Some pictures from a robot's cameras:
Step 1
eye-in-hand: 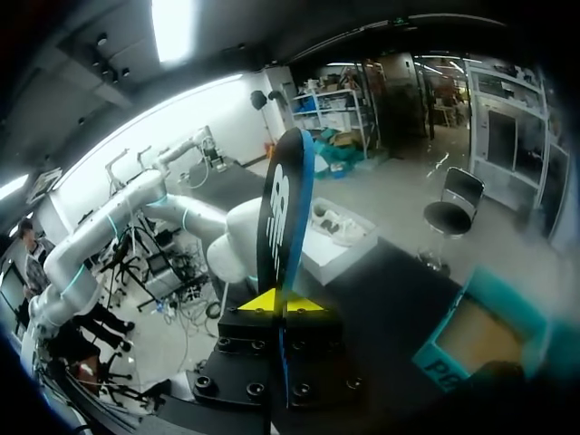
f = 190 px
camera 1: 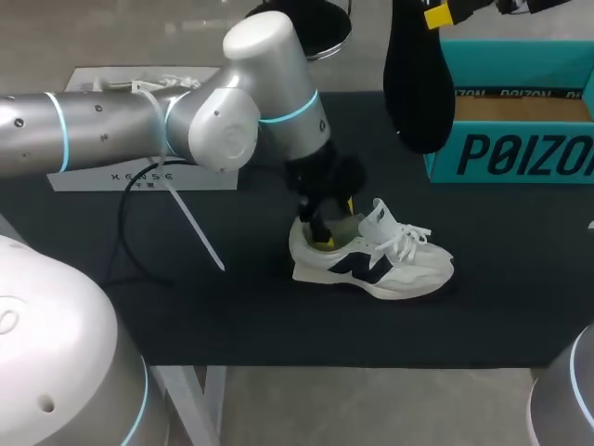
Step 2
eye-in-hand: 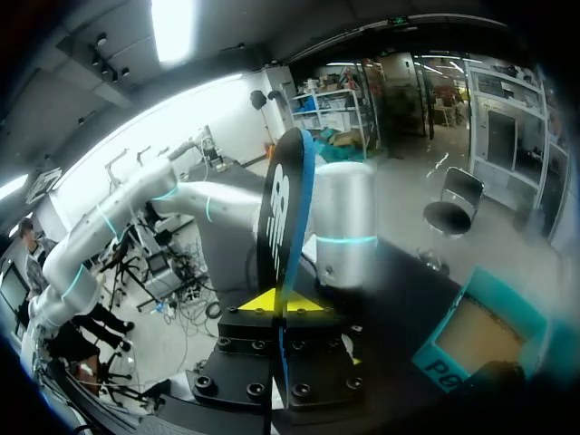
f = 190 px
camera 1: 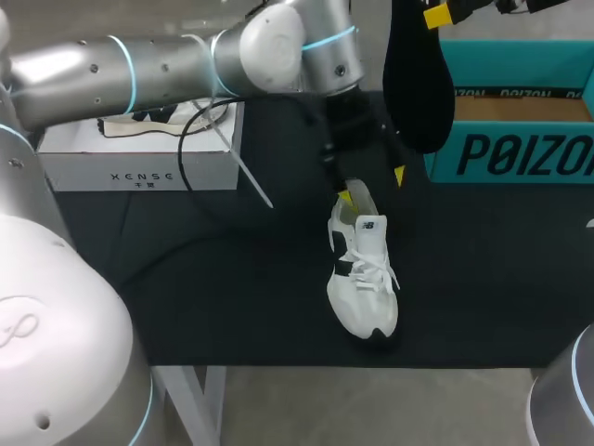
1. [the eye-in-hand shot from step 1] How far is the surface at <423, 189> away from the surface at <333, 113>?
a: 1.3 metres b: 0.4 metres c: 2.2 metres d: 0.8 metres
c
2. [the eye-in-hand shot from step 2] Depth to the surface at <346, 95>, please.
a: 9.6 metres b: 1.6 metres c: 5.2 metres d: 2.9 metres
d
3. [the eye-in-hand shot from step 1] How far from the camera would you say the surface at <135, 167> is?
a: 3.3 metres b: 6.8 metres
a
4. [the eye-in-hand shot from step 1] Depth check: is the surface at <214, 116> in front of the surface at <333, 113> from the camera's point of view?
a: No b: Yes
a
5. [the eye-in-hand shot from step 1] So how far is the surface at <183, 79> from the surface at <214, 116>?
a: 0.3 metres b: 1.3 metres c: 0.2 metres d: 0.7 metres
b
